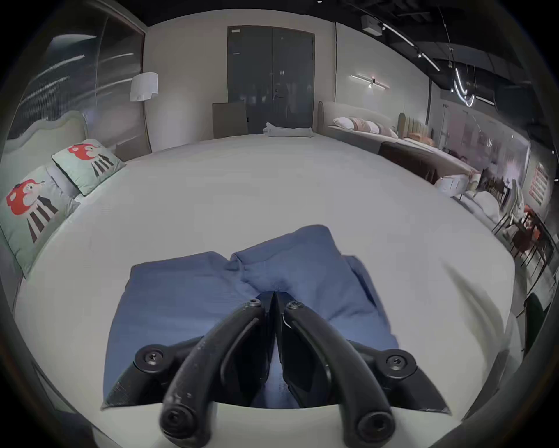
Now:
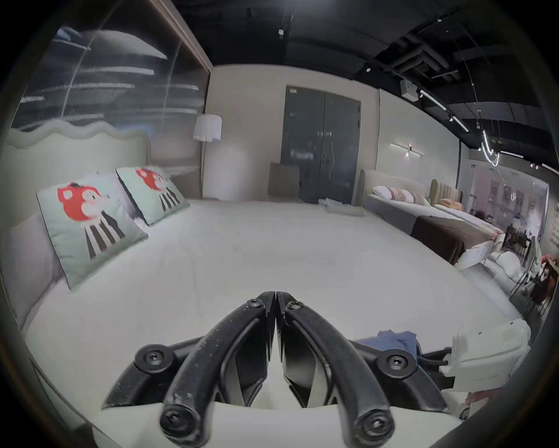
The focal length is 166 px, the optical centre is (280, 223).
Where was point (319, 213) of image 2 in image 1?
[257, 138]
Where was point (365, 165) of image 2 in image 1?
[323, 97]
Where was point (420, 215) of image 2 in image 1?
[385, 141]
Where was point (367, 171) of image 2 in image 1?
[325, 102]
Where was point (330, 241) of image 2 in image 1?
[255, 156]
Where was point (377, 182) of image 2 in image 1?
[337, 113]
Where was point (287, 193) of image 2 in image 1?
[234, 131]
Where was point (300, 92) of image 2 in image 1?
[243, 30]
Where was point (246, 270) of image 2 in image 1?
[142, 199]
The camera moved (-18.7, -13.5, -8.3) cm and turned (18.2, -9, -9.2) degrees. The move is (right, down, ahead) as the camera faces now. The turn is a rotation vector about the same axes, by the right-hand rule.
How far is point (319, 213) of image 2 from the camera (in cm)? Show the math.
Same point in image 1: (257, 138)
Lens distortion: too large to triangulate
Depth by eye ≈ 109.5 cm
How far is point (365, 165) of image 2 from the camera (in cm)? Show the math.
Same point in image 1: (323, 97)
Lens distortion: too large to triangulate
Depth by eye ≈ 282.7 cm
